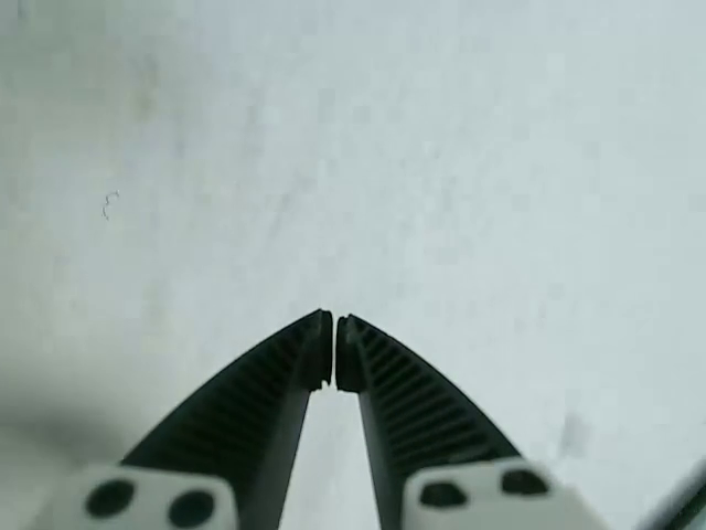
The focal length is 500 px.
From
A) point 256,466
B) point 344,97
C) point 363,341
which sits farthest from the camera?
point 344,97

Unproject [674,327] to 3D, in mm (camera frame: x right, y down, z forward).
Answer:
(186, 39, 285)

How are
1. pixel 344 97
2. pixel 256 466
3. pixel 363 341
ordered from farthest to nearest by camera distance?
pixel 344 97 > pixel 363 341 > pixel 256 466

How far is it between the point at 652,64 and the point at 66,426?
13.87 inches

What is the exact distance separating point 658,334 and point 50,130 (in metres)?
0.335

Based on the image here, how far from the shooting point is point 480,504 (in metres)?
0.071

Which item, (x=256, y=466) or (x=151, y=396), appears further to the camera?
(x=151, y=396)

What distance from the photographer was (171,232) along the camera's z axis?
0.247 m

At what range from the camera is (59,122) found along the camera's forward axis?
0.777 feet

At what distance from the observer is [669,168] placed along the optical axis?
26.7 cm

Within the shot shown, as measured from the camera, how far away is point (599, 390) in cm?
28.6

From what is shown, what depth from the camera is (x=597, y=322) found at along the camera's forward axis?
27.8cm

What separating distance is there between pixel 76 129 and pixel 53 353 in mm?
111

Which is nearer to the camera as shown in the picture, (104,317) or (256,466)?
(256,466)

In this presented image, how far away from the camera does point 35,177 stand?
240 millimetres

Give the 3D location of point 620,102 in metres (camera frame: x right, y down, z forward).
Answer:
(0.140, -0.080, 0.258)

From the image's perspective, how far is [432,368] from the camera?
0.106 m

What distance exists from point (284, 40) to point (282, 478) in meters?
0.206

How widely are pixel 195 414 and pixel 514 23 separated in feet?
0.781

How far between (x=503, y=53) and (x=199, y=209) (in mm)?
169

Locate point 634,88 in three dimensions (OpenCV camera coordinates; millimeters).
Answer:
(147, -86, 257)

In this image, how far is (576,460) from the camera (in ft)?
0.965
